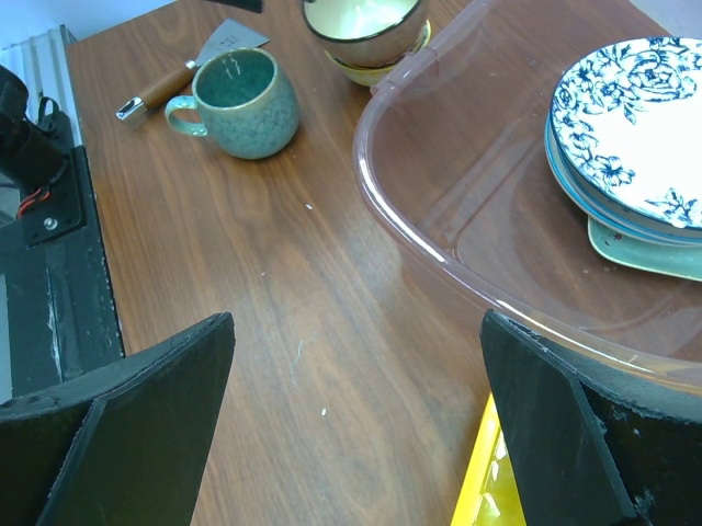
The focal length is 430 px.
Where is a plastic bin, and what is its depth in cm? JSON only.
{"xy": [456, 181], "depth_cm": 45.8}
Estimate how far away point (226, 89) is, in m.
0.484
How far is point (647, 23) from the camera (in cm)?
51.8
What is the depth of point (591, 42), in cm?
51.7
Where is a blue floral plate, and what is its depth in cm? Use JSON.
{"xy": [627, 103], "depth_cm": 38.7}
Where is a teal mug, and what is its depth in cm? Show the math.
Location: (235, 81)
Endpoints: (199, 70), (282, 147)
Apparent size = √((282 - 199)² + (147 - 70)²) = 113 px
Real size ≈ 11.7 cm
Distance = focal length · real size / apparent size = 430 · 11.7 / 113 = 44.5 cm
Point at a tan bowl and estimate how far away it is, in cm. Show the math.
Location: (352, 43)
Endpoints: (313, 33), (418, 33)
Apparent size = 418 - 313 = 105 px
Real size ≈ 10.2 cm
Distance = focal length · real size / apparent size = 430 · 10.2 / 105 = 41.8 cm
